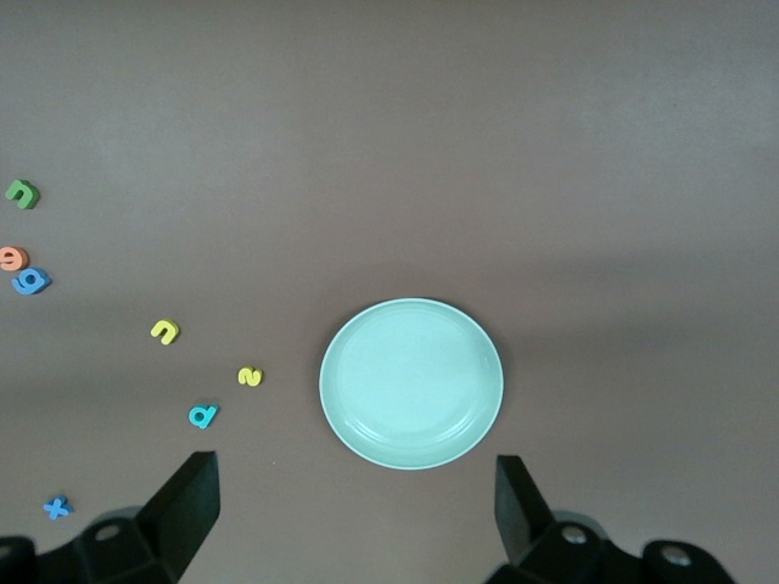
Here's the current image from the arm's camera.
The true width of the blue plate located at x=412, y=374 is 19.7 centimetres.
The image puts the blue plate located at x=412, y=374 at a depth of 52.5 centimetres.
